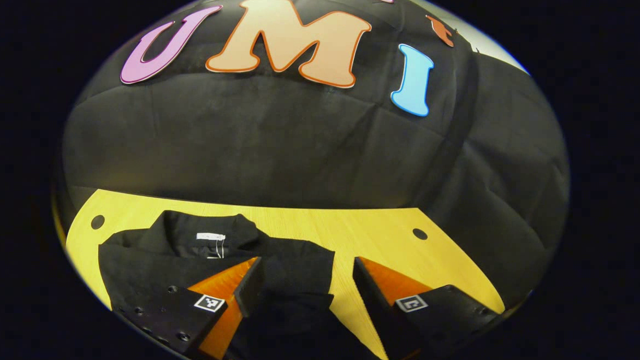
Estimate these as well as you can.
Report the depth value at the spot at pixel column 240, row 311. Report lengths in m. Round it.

Roughly 0.06 m from the viewpoint.

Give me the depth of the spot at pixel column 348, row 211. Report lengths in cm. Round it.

The depth is 47 cm.

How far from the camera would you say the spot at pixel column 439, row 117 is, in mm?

It's 488 mm away.

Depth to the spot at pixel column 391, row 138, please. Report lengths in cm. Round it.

I'd estimate 46 cm.

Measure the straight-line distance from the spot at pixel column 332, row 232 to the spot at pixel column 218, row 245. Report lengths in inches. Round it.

Around 9 in, point to point.

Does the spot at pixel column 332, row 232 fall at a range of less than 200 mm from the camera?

No

